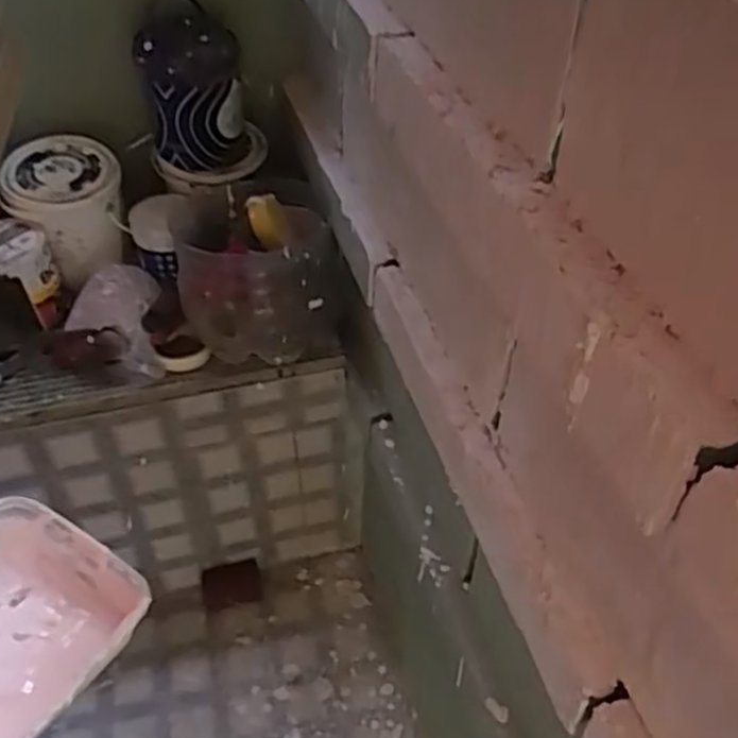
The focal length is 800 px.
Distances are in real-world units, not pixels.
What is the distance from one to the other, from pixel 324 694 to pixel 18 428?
0.696m

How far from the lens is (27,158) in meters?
1.275

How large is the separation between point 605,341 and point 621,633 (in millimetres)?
254

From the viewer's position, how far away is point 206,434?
130.7 cm

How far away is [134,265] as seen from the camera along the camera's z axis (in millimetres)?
1293

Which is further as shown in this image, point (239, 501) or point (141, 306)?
point (239, 501)

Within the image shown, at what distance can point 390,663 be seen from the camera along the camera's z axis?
1444mm

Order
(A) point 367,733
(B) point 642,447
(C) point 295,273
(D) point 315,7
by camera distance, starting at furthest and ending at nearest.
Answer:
(A) point 367,733, (C) point 295,273, (D) point 315,7, (B) point 642,447

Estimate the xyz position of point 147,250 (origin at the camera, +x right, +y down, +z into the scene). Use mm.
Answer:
(-340, -181, 1274)

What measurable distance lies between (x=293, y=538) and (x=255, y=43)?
898 millimetres

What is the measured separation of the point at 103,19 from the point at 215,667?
1.154 meters

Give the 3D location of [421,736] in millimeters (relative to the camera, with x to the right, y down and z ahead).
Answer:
(91, 641, 1343)

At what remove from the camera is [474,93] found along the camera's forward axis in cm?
71.8

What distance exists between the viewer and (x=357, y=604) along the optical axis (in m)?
1.556

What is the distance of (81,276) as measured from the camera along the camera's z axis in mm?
1313

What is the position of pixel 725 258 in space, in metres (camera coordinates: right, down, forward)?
(0.205, -0.063, 0.451)

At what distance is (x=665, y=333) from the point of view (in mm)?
492

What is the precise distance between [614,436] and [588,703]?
0.255m

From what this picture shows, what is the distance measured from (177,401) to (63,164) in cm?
40.4

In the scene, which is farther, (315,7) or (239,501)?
(239,501)

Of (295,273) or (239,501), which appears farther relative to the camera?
(239,501)

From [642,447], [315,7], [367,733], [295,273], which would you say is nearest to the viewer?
[642,447]

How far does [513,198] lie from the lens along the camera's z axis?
617 mm
